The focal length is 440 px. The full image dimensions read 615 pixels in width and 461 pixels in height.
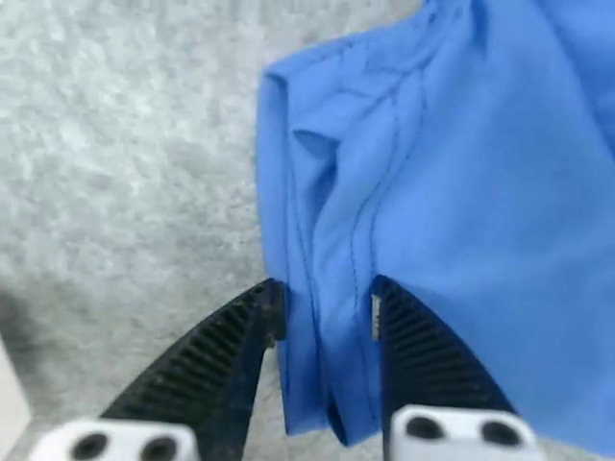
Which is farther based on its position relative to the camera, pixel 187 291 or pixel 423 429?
pixel 187 291

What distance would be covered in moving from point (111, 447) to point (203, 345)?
1.19 inches

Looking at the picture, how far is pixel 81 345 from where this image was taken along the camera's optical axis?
12.1 cm

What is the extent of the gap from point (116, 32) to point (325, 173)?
5.3cm

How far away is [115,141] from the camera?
10.2 centimetres

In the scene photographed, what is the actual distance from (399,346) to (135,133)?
77 mm

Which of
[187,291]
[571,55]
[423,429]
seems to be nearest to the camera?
[423,429]

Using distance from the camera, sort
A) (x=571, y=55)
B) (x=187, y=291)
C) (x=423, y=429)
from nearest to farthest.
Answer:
(x=423, y=429)
(x=571, y=55)
(x=187, y=291)

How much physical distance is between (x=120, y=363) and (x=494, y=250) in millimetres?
108

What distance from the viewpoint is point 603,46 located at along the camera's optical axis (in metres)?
0.093

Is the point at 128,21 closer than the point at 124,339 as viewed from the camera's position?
Yes

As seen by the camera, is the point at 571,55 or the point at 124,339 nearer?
the point at 571,55

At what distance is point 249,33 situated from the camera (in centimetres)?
9.2

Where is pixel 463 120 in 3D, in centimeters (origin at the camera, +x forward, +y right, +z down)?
(10.3, 3.8, -2.4)

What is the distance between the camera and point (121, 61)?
0.309 ft

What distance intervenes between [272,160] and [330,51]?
0.027m

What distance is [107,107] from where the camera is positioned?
9.8 cm

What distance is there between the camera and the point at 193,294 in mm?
120

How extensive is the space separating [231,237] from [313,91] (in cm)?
4.3

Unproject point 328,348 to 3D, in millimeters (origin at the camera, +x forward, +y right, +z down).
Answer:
(119, 7, 34)

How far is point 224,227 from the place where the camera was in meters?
0.113

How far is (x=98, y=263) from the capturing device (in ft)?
0.364

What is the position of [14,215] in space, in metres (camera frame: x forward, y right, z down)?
(0.104, -0.068, -0.002)
